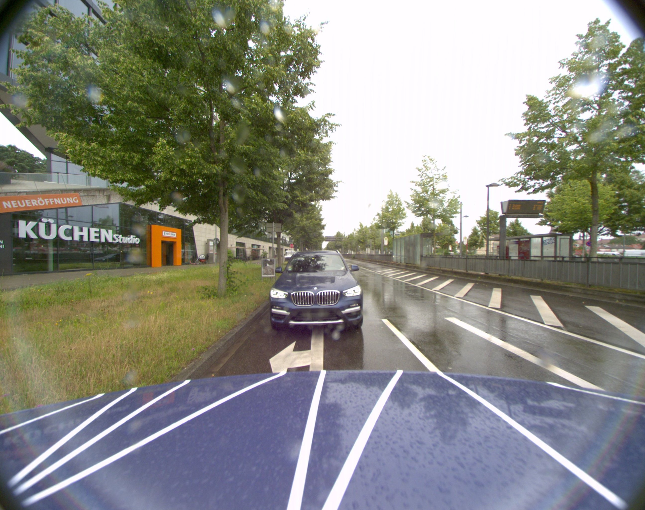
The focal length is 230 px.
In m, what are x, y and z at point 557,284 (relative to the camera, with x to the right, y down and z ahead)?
(8.03, 0.91, 7.79)

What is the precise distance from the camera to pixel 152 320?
15.0 feet

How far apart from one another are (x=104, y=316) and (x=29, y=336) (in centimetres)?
109

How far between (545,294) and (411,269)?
11874mm

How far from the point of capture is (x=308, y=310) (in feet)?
12.5

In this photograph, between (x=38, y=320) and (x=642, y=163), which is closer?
(x=38, y=320)

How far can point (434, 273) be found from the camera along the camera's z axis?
14984 mm

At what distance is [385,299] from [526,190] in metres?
6.99

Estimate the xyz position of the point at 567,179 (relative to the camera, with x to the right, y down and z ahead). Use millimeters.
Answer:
(9105, -2906, 8445)

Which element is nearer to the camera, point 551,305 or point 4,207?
point 551,305

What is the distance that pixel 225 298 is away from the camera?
22.3ft

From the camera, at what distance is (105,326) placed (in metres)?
4.36

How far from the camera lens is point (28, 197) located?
12.7 m

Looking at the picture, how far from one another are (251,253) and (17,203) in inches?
1575

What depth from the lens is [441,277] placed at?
45.6ft

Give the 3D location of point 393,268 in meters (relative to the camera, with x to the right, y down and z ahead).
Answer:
(6.86, 1.12, 22.43)

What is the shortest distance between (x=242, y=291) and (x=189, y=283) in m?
3.34

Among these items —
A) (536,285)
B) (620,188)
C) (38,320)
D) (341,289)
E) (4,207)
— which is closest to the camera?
(341,289)

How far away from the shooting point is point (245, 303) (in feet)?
22.1

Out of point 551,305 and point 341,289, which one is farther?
point 551,305

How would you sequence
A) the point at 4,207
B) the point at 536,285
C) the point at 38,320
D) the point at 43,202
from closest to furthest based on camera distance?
1. the point at 38,320
2. the point at 536,285
3. the point at 4,207
4. the point at 43,202

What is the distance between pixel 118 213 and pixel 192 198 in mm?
16315

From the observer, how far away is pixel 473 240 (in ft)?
157
